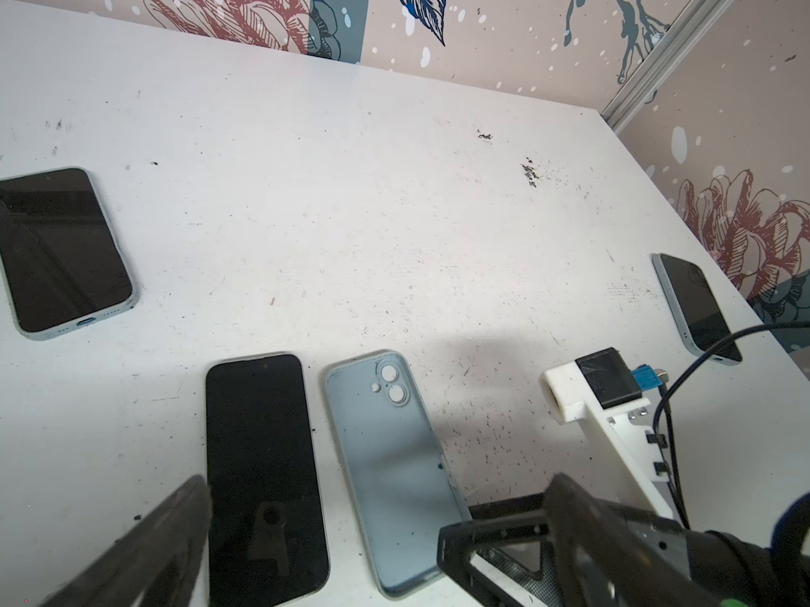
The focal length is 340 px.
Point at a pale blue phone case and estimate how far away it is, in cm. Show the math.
Location: (406, 496)
Edges: (350, 486), (444, 458)
Size in the image = √((444 - 350)² + (486 - 458)²) = 98 px
Actual size ≈ 7.8 cm
Distance from the camera = focal length × actual size / size in the image = 340 × 7.8 / 98 = 27.1 cm
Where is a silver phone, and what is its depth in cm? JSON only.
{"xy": [686, 289], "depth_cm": 46.0}
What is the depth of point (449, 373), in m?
0.32
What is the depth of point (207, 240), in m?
0.32
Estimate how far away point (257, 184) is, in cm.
37.2
